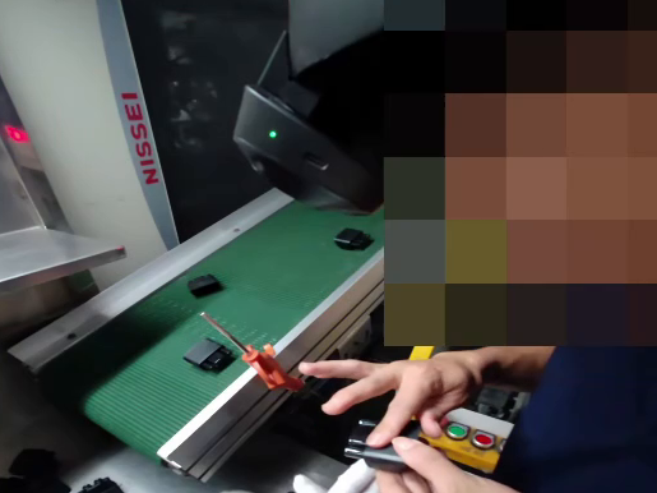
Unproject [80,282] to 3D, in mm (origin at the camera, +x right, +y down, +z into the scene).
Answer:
(-421, 76, 645)

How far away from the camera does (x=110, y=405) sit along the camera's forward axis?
0.47m

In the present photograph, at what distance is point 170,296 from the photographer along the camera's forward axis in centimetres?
68.2

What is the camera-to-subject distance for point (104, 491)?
0.44 m

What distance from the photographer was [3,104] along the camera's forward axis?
537 mm

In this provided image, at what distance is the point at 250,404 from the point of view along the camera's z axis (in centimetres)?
45.4

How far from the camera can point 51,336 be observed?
58.7 cm

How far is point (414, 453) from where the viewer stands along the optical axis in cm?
24.1

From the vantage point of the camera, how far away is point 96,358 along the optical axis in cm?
57.1

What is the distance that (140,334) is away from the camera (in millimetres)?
602

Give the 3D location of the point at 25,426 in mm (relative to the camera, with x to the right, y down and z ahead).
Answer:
(-539, 412, 584)
